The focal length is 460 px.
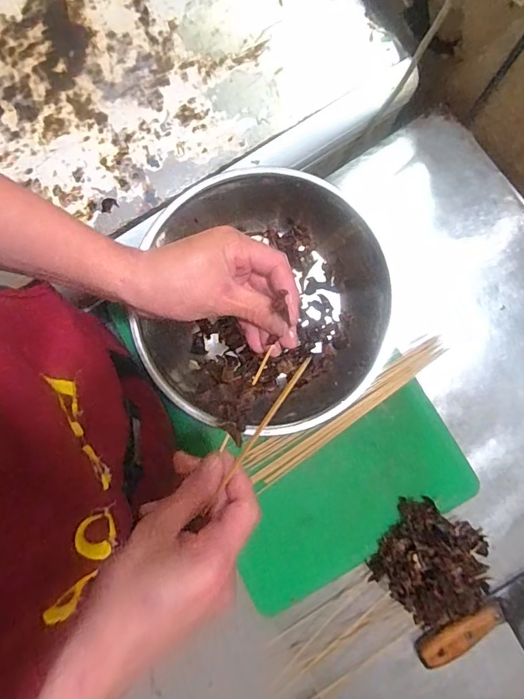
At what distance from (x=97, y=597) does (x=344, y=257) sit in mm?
474

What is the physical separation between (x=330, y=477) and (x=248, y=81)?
1.804ft

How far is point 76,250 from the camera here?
0.355 metres

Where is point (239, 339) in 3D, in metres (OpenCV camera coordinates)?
(-0.031, -0.023, 0.649)

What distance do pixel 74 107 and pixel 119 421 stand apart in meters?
0.469

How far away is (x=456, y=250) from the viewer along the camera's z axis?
0.658 metres

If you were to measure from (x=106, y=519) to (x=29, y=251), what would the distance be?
0.668ft

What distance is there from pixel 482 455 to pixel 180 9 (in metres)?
0.748

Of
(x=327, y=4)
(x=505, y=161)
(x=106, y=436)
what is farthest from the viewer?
(x=505, y=161)

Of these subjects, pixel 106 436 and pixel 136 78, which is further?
pixel 136 78

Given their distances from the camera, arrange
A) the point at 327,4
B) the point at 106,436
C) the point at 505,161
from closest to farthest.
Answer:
the point at 106,436
the point at 327,4
the point at 505,161

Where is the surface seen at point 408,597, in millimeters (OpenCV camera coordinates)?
(171, 276, 601)

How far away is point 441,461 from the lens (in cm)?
63.4

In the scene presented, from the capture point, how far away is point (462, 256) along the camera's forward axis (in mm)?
656

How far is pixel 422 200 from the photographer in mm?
664

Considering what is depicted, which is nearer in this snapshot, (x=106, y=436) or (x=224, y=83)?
(x=106, y=436)

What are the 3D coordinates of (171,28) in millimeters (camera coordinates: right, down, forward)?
(-129, -461, 590)

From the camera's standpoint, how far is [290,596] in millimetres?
646

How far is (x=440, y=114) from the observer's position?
648mm

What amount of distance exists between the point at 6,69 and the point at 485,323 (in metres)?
0.761

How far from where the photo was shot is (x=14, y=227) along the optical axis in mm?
345

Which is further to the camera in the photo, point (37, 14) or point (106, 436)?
point (37, 14)

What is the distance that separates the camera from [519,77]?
505 millimetres
